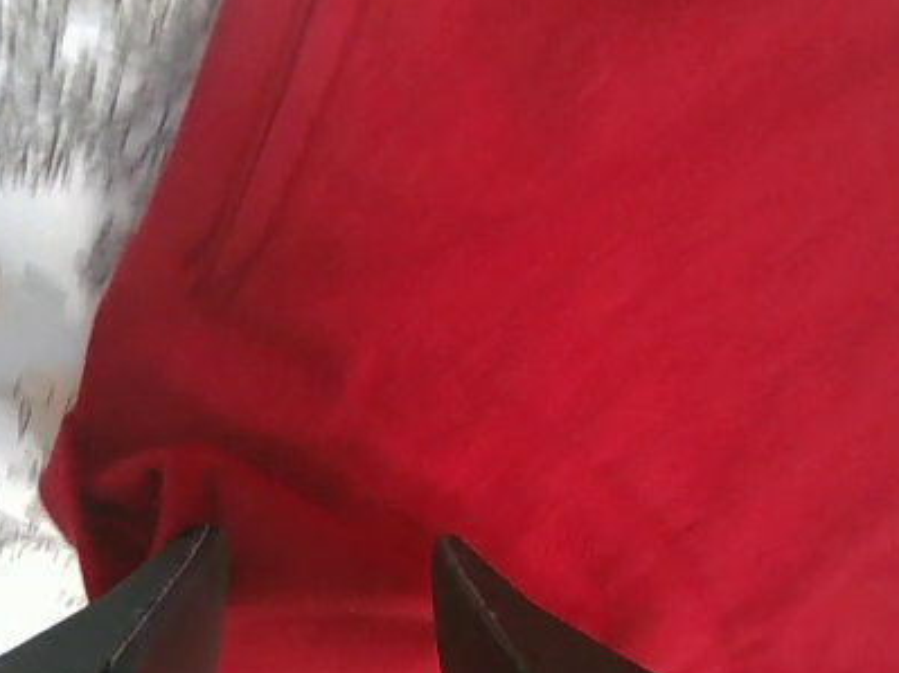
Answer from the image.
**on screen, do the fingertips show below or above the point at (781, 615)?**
above

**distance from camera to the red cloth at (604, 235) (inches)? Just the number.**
5.9

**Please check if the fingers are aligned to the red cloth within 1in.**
no

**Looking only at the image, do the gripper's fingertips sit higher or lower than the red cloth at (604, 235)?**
lower

